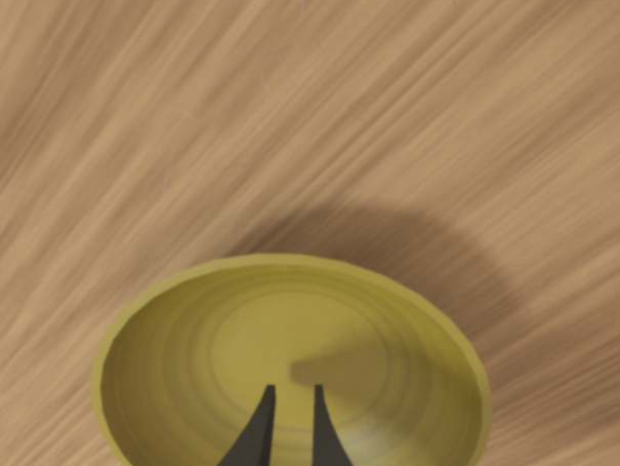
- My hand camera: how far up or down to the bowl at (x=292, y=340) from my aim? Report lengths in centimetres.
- up: 1.6 centimetres
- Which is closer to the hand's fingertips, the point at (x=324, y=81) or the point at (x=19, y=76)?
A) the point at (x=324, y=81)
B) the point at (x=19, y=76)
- A
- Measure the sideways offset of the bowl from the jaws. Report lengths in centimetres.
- left: 0.1 centimetres
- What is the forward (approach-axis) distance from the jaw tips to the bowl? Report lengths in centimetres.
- 1.0 centimetres
